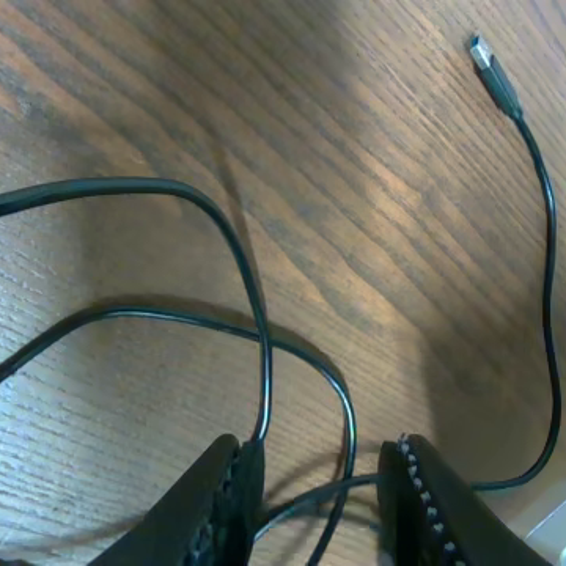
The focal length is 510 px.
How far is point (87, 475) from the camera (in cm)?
18.0
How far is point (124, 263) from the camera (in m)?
0.180
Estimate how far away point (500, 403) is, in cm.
28.1
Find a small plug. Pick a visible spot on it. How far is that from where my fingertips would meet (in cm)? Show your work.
Where the fingertips would meet: at (318, 464), depth ≈ 9.5 cm
Small plug: at (499, 85), depth ≈ 25.6 cm
Forward = object depth - fingertip depth = 25.6 - 9.5 = 16.1 cm
Right of the fingertips ≈ 8.9 cm
Down from the fingertips ≈ -13.4 cm
Straight-line distance = √(forward² + right² + down²) = √(16.1² + 8.9² + (-13.4)²) = 22.8 cm
